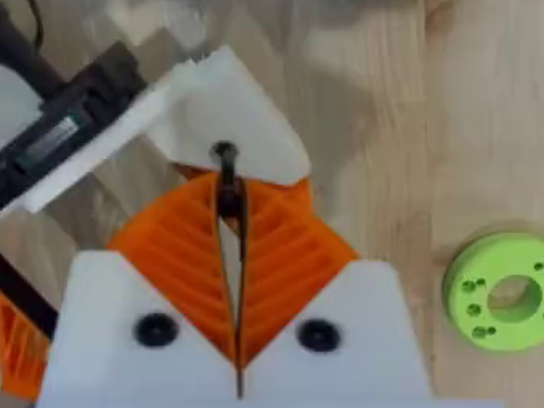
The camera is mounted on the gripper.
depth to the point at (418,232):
0.43 m.
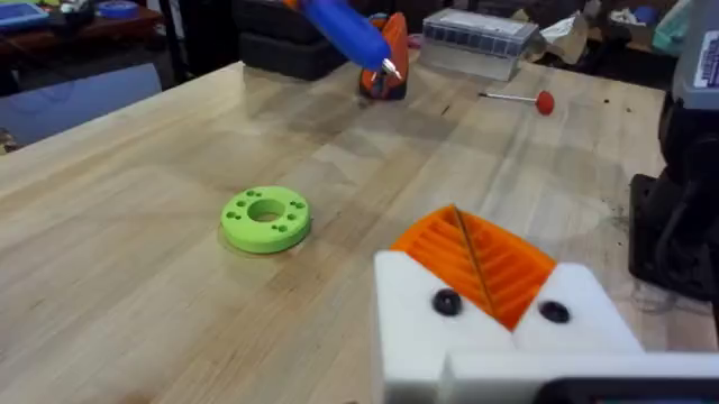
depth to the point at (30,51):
1.19 m.
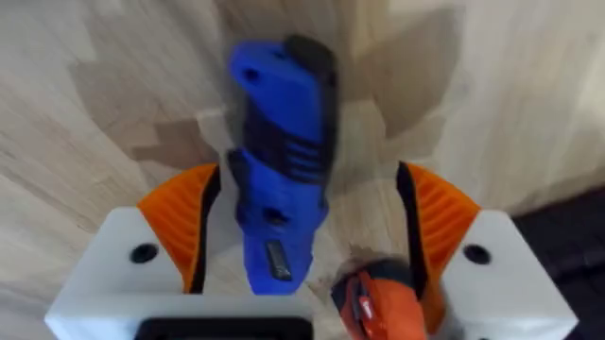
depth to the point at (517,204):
0.31 m.
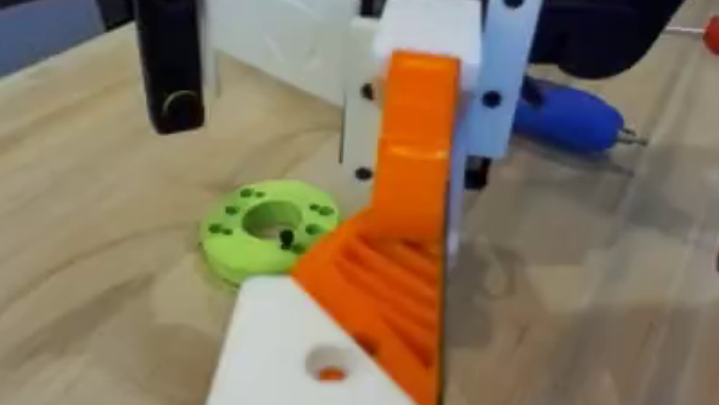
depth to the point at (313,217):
0.43 m.
